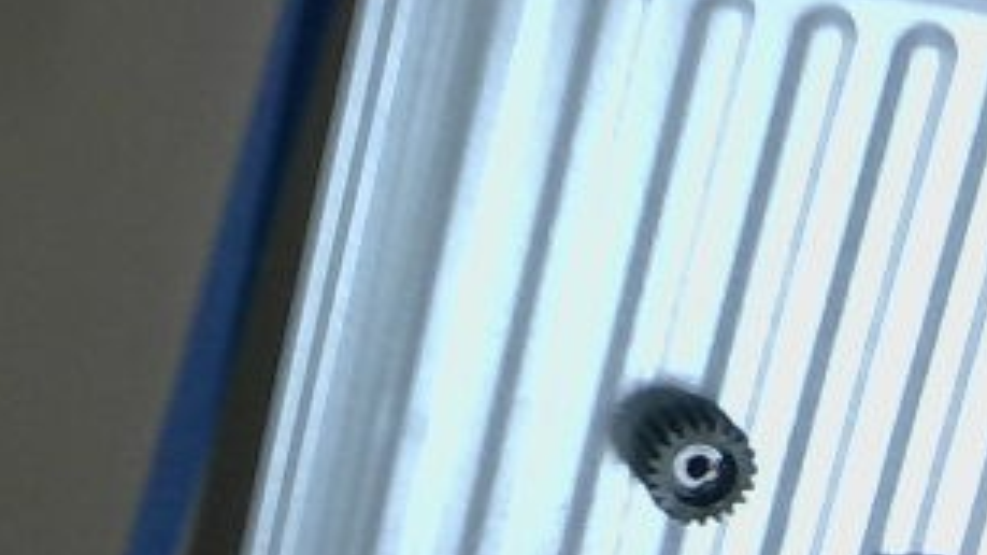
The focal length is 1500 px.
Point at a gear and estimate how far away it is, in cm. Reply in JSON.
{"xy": [695, 459], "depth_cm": 29.0}
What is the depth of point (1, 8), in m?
0.28
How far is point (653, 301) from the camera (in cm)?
29.1
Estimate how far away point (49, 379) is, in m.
0.29
